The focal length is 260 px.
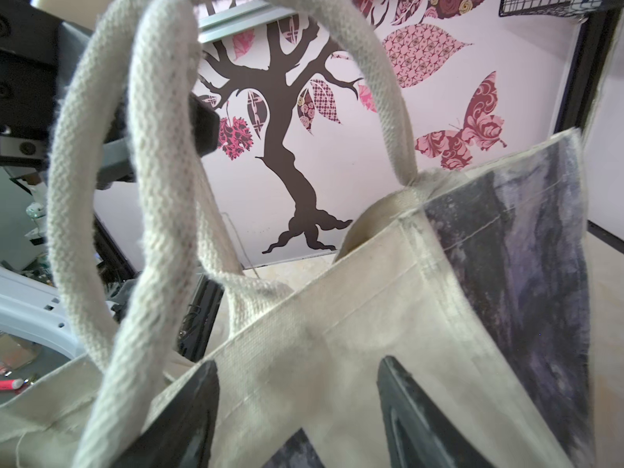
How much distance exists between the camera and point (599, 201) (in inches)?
19.99

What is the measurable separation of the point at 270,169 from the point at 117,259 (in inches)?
18.53

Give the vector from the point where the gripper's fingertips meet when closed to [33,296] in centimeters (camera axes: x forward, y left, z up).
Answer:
(21.0, 33.8, -2.6)

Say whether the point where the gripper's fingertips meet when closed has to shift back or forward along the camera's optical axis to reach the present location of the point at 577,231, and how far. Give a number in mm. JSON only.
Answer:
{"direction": "forward", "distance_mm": 39}

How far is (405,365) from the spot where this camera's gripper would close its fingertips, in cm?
6.3

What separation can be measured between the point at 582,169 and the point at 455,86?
1.434ft

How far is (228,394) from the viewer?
10.2cm

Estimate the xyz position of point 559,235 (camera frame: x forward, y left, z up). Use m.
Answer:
(0.133, -0.118, 0.000)

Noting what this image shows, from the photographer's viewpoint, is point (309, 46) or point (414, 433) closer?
point (414, 433)

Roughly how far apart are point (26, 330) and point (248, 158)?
1.348 ft

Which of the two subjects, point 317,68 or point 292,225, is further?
point 292,225

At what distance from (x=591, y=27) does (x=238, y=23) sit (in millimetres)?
556

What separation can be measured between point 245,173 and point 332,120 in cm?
20.9

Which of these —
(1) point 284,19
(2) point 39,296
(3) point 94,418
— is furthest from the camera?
(1) point 284,19

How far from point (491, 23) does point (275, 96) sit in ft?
1.228

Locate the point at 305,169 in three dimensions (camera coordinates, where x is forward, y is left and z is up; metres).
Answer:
(0.560, 0.016, 0.131)

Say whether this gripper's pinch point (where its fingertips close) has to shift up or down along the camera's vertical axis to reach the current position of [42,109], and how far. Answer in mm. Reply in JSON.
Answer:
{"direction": "up", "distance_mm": 102}

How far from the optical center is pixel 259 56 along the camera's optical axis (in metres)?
0.444

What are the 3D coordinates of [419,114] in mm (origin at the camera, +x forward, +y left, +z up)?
(506, -205, 216)

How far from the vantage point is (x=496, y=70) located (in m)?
0.470

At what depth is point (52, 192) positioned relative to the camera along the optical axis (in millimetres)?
90

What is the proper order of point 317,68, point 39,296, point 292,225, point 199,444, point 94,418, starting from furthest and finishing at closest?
point 292,225 > point 317,68 > point 39,296 > point 199,444 > point 94,418

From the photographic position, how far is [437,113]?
506 mm

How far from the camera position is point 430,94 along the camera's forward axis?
1.600 ft

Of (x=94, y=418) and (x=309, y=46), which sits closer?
(x=94, y=418)

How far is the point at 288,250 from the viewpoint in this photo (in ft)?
2.216

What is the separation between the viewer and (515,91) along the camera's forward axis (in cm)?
49.0
